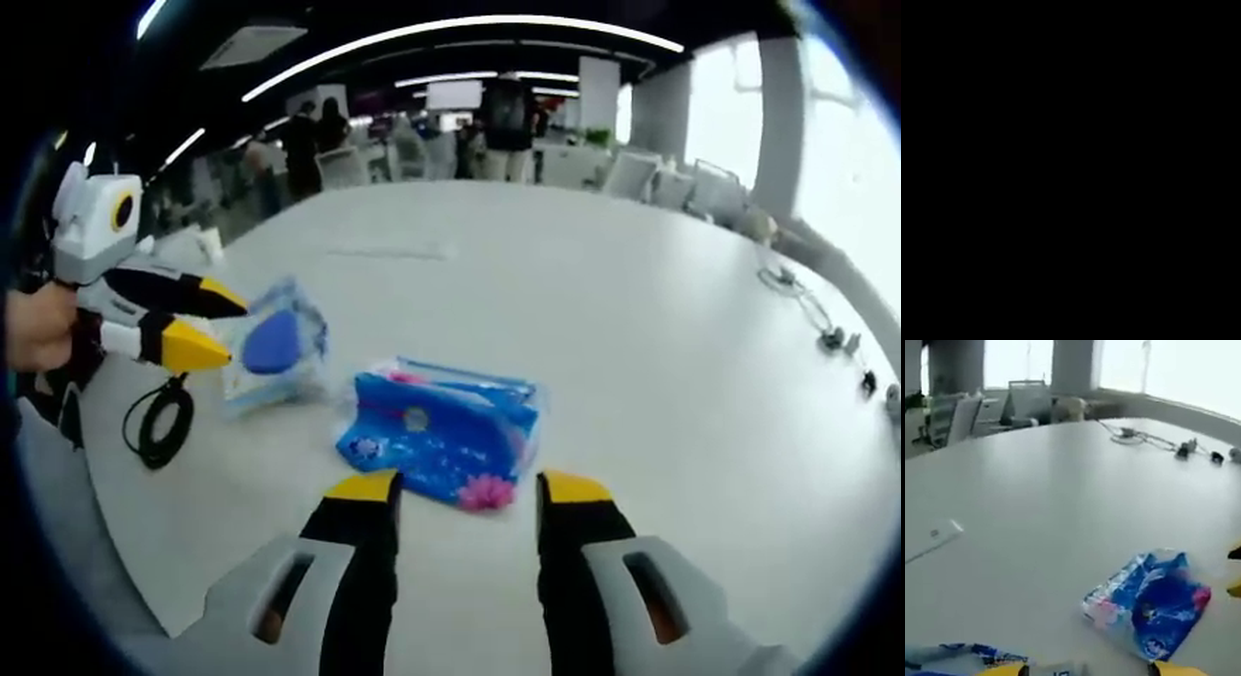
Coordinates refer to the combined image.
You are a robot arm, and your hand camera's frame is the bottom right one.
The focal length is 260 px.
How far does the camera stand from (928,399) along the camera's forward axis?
8.580 ft

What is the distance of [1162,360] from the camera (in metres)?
1.98

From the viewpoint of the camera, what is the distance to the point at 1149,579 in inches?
9.87

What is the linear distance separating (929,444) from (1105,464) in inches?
108.47

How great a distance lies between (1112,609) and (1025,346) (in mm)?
3776

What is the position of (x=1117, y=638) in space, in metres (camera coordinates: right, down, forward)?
(0.041, 0.117, 0.208)

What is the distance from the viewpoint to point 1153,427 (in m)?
1.36

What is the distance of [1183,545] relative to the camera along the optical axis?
0.36 m

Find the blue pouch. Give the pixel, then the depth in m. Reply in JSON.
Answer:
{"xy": [1149, 604], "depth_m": 0.242}

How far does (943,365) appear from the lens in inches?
178.36

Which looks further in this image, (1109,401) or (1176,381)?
(1109,401)

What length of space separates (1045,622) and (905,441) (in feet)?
9.95

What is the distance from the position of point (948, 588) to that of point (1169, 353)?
8.017 feet

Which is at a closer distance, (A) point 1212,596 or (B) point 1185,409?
(A) point 1212,596

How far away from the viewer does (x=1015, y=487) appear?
51.7 cm

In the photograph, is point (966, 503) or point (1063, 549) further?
point (966, 503)

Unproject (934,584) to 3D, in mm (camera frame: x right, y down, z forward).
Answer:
(-173, 86, 272)

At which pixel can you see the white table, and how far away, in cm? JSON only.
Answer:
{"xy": [1033, 501], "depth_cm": 46.2}

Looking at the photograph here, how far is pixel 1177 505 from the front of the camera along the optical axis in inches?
19.16
